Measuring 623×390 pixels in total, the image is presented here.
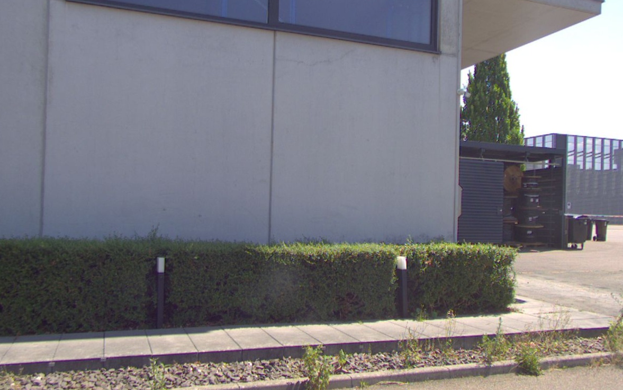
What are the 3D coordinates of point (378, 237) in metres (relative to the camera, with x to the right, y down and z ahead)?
(0.97, 0.61, 7.82)

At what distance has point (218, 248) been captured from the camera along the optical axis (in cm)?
567

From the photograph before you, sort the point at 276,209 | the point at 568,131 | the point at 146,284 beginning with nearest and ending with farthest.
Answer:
the point at 146,284, the point at 276,209, the point at 568,131

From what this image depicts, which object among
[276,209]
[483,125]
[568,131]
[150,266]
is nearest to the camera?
[150,266]

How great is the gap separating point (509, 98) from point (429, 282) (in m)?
19.9

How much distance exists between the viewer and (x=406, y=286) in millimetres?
6535

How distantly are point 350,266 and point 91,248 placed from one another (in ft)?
9.61

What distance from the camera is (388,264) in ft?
21.2

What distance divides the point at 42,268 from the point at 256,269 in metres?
2.23

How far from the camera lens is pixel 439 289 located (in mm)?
6746

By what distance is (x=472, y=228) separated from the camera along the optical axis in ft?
59.8

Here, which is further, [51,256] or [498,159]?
[498,159]

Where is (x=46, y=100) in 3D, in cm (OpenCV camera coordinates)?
(-321, -110, 616)

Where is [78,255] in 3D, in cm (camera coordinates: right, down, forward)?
(-236, 59, 513)

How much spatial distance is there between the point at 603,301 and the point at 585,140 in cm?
5555

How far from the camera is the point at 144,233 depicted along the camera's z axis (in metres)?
6.56

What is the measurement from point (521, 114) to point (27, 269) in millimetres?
23786

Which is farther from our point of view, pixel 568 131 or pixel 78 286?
pixel 568 131

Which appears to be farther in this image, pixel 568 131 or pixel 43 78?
pixel 568 131

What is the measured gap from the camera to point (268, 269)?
5908 millimetres

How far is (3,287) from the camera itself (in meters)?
4.88

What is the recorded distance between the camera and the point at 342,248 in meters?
6.29

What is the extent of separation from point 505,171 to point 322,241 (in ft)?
45.9
